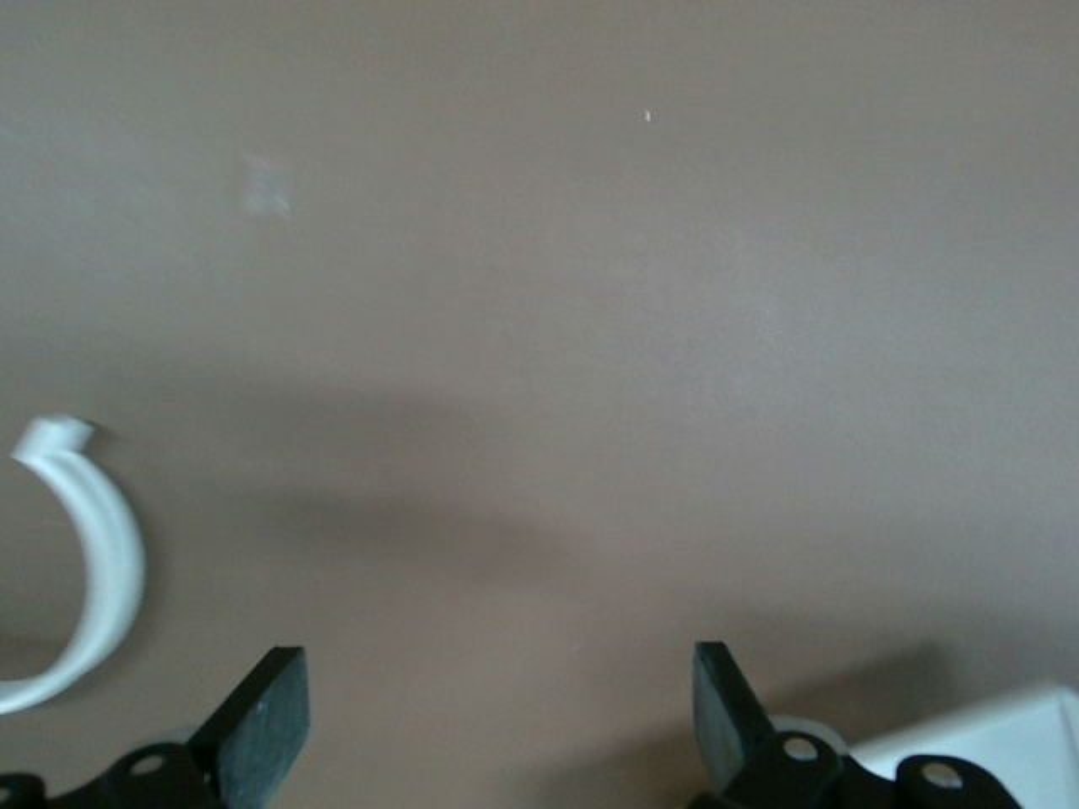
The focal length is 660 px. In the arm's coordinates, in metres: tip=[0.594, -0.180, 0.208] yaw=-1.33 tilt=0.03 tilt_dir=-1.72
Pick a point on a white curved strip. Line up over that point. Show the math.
White curved strip: pixel (93, 573)
Going straight down, the gripper lands at: (517, 483)
Gap right in the image ~ -0.246 m
Gap up in the image ~ -0.048 m
Image right, in the arm's axes = (cos(yaw), sin(yaw)) = (cos(-1.33), sin(-1.33)) = (0.238, -0.971)
Image up, in the arm's axes = (-sin(yaw), cos(yaw)) = (0.971, 0.238)
Move = gap right * image right + gap up * image up = -0.246 * (0.238, -0.971) + (-0.048) * (0.971, 0.238) = (-0.105, 0.227) m
Target = tip + move = (0.594, -0.180) + (-0.105, 0.227) = (0.489, 0.047) m
Length of the move = sqrt((-0.105)**2 + 0.227**2) = 0.250 m
Lined up before moving (within 0.02 m)? 0.250 >= 0.02, so no
